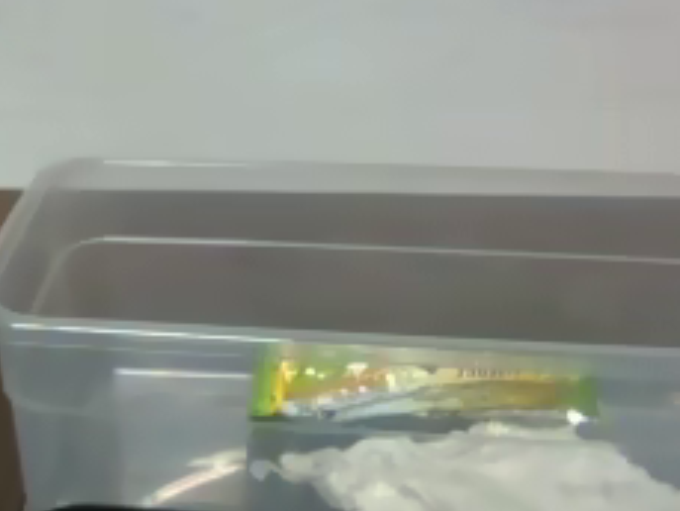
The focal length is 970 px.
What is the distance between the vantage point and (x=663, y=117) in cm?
62.4

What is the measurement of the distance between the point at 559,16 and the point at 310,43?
139 mm

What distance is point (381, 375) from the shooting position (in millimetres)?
278

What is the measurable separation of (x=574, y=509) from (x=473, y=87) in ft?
1.107

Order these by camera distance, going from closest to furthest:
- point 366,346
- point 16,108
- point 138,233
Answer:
point 366,346, point 138,233, point 16,108

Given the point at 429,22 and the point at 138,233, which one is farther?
the point at 429,22

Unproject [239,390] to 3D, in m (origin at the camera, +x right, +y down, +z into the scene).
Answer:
(-0.029, 0.039, 0.275)

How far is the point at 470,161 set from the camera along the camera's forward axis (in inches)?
24.52

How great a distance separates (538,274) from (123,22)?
0.298m

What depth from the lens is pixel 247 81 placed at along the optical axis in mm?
589

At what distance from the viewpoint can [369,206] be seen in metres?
0.391

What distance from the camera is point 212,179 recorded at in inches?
15.00

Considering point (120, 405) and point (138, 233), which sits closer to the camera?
point (120, 405)

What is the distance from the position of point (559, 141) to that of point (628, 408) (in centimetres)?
35.7

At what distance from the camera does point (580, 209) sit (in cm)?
39.7

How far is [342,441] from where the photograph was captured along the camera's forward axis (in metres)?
0.291

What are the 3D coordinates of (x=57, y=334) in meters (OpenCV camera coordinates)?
(-0.079, 0.022, 0.263)

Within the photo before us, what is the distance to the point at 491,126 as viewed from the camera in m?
0.616

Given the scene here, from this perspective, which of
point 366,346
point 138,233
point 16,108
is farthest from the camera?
point 16,108

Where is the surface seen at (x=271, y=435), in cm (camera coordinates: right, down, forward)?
(-2.1, 5.3, 28.5)

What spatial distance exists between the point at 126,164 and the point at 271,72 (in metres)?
0.231

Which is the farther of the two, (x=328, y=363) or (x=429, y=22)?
(x=429, y=22)

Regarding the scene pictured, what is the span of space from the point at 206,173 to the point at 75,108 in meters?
0.240
